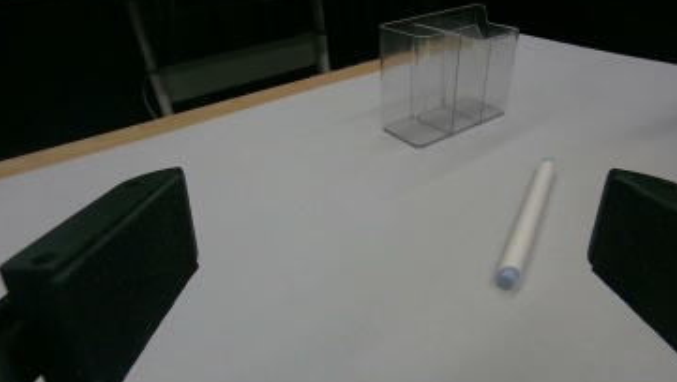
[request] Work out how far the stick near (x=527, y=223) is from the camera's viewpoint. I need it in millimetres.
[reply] 262 mm.
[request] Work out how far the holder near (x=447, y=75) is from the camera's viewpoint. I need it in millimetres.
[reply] 365 mm.
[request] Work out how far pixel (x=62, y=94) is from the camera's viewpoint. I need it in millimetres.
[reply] 1673 mm.
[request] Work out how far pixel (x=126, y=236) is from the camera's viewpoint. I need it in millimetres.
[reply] 70 mm.
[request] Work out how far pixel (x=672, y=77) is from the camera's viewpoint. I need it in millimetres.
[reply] 481 mm.
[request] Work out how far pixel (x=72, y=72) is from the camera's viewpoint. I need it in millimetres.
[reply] 1643 mm.
